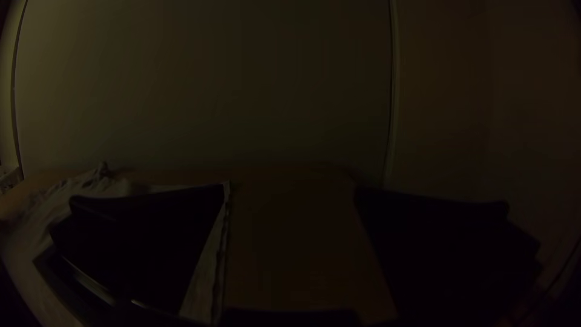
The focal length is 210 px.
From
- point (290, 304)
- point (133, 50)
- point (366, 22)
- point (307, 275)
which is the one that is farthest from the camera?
point (366, 22)

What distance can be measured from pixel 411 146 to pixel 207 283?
2.355 ft

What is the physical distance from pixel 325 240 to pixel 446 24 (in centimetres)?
74.0

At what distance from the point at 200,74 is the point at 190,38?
114 millimetres

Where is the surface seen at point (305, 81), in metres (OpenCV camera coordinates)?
(0.046, -0.164, 0.584)

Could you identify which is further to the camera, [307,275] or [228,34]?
[228,34]

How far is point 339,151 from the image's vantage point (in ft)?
2.147

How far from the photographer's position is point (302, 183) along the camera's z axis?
465mm

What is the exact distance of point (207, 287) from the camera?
18.0 centimetres

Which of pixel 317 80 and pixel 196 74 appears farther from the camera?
pixel 317 80

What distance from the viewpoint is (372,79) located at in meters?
0.630

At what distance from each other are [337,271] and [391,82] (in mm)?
637

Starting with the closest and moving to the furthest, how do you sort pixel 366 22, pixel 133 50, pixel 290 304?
pixel 290 304 → pixel 133 50 → pixel 366 22

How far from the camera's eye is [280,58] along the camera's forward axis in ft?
1.819

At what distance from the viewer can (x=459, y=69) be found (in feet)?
1.563

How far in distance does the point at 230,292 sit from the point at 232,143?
0.436 metres

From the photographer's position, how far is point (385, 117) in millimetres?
670

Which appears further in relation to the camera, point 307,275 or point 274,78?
point 274,78

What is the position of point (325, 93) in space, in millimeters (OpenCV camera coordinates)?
(109, -133, 605)

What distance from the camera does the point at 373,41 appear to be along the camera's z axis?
60.3 cm

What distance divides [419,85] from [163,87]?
80.9cm

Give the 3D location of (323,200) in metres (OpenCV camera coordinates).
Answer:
(0.067, 0.122, 0.393)

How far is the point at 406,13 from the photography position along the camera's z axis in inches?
22.46
